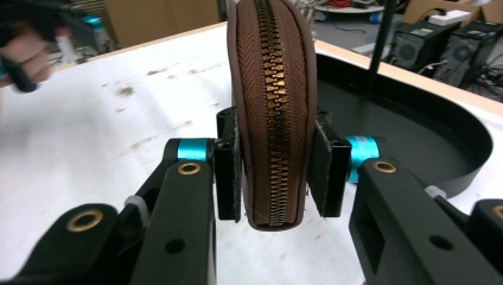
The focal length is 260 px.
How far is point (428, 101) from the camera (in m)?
0.29
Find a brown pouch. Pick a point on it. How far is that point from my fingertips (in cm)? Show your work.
Where the fingertips would meet: at (271, 157), depth ≈ 11.2 cm
Brown pouch: at (269, 39), depth ≈ 8.2 cm
Ahead = object depth - fingertip depth = 8.2 - 11.2 = -3.0 cm
Right of the fingertips ≈ -0.3 cm
Down from the fingertips ≈ -3.9 cm
Distance = sqrt(ahead^2 + right^2 + down^2) = sqrt((-3.0)^2 + (-0.3)^2 + (-3.9)^2) = 4.9 cm
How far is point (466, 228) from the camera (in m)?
0.06
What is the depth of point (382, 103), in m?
0.33
